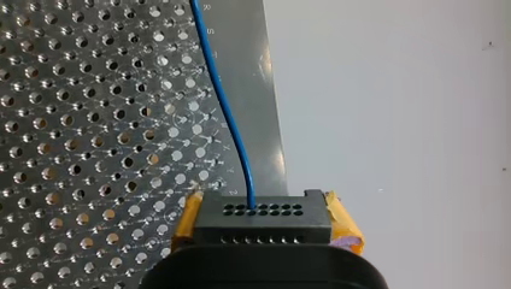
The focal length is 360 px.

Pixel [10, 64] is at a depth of twenty-eight centimetres.
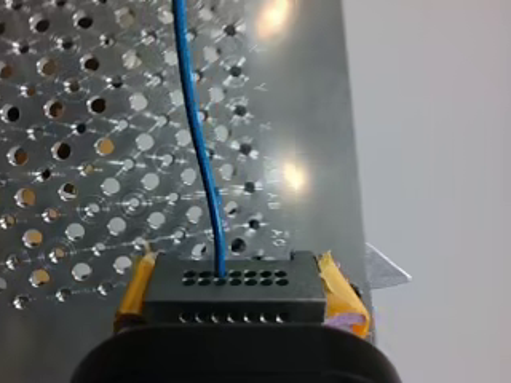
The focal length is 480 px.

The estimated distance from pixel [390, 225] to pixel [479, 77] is eleven centimetres.
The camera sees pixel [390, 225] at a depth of twenty-nine centimetres.
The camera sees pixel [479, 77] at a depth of thirty-one centimetres.
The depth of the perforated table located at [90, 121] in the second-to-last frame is twenty-nine centimetres.
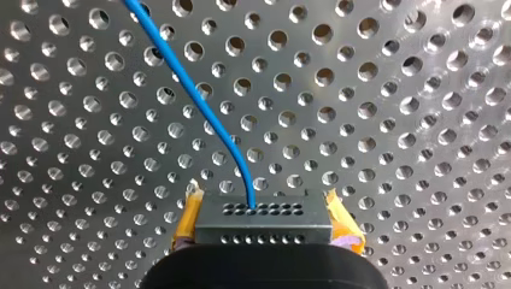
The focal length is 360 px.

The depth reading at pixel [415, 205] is twenty-one centimetres.
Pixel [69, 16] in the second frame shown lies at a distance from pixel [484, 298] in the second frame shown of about twenty-nine centimetres.
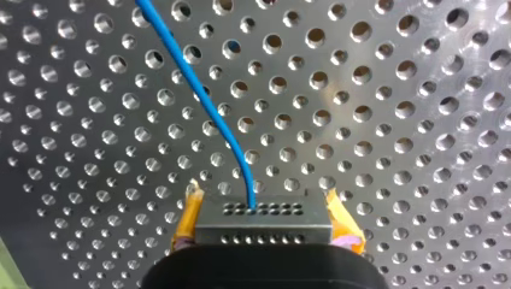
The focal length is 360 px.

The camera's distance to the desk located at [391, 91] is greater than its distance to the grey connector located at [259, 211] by six centimetres.
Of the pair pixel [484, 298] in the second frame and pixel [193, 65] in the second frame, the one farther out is pixel [484, 298] in the second frame.
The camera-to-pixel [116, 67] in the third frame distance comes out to eighteen centimetres.
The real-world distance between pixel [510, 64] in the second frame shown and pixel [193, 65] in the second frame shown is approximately twenty centimetres.
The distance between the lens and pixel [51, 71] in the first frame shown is twenty-nine centimetres.
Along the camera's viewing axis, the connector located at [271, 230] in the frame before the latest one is eleven centimetres out.
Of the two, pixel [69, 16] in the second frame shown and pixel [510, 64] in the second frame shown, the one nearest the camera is pixel [69, 16] in the second frame shown.
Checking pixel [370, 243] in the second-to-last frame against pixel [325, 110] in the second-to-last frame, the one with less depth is pixel [325, 110] in the second-to-last frame.
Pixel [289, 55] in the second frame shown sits twenty-five centimetres from the camera.
